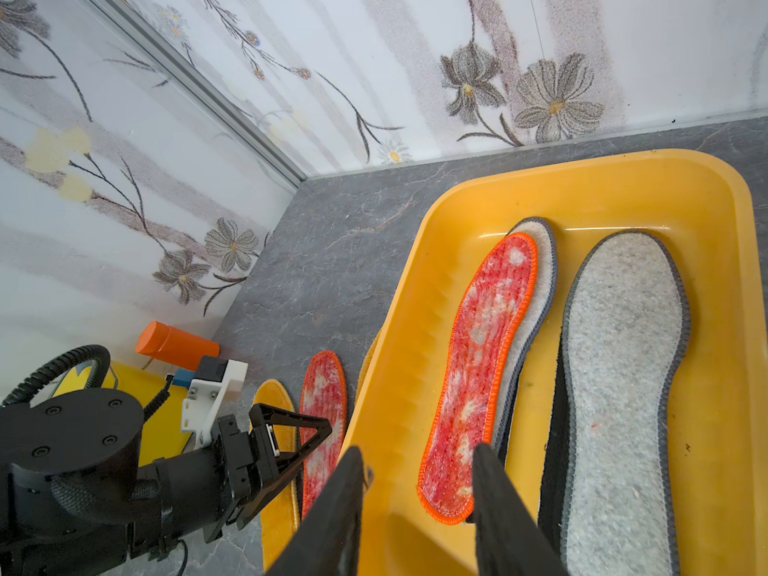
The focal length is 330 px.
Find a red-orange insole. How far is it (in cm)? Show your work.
Position in the image: (496, 298)
Edge pixels: (446, 367), (500, 382)
Size in pixels = sqrt((500 - 446)^2 + (382 - 367)^2) = 56 px
Real size: about 5.1 cm
Depth = focal length * real size / size in pixels = 330 * 5.1 / 56 = 30.1 cm
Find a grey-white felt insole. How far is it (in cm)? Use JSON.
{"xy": [625, 324], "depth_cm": 24.8}
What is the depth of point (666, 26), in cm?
28.6
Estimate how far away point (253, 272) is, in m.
0.683
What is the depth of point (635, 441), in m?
0.213
